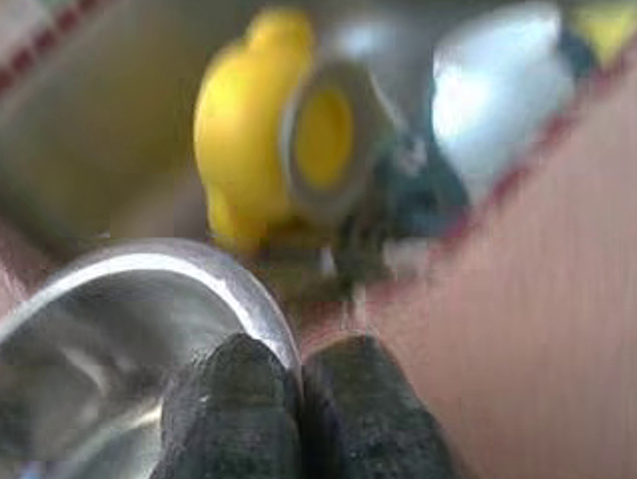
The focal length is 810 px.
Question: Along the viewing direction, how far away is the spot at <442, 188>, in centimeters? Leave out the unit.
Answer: 36.8

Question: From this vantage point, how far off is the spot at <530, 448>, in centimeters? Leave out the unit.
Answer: 13.8

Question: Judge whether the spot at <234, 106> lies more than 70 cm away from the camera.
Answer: no

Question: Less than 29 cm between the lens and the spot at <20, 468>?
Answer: yes

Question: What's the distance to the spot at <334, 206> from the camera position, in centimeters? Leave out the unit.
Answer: 47.2

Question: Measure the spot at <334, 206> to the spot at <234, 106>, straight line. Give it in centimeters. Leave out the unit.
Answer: 8.1

